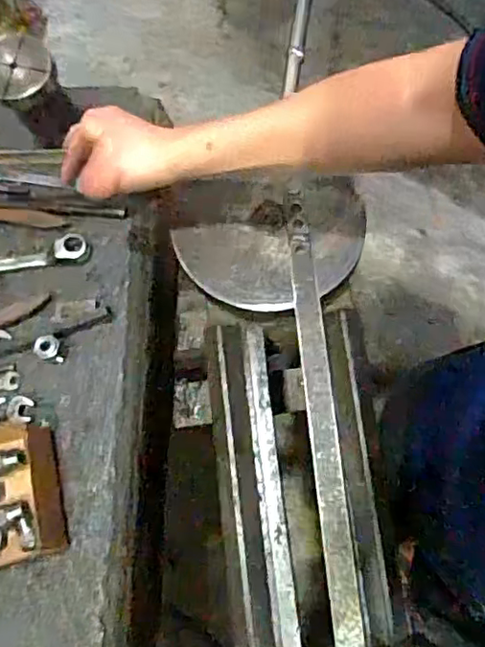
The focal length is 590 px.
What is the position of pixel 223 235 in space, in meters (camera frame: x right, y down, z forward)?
(-0.015, -0.084, 0.585)

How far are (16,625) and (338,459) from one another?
0.334 meters

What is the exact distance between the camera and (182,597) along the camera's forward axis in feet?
1.701

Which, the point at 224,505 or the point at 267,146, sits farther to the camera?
the point at 224,505

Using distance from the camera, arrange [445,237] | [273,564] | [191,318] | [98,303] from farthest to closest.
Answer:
[445,237]
[191,318]
[98,303]
[273,564]

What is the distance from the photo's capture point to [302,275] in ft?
1.820

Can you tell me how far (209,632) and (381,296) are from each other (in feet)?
3.485

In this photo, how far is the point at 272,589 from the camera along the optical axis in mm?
522

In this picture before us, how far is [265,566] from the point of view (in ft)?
1.734

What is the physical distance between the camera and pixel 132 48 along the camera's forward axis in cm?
181.7

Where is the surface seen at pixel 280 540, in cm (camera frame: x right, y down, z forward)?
(3.7, 19.9, 53.1)

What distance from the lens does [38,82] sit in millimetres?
572

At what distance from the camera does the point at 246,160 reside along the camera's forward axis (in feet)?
1.586

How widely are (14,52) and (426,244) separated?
1.145 metres

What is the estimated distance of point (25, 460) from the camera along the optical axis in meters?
0.569

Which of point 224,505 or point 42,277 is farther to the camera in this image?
point 42,277

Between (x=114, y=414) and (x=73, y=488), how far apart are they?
0.078m

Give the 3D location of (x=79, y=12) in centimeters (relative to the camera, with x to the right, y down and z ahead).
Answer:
(-45.1, -88.0, 181.0)

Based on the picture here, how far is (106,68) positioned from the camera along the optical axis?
178.5 centimetres

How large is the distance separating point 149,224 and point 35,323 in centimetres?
14.9

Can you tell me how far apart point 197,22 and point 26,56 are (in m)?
1.354

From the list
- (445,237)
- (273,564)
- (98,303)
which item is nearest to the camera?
(273,564)

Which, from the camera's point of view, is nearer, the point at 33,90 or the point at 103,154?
the point at 103,154
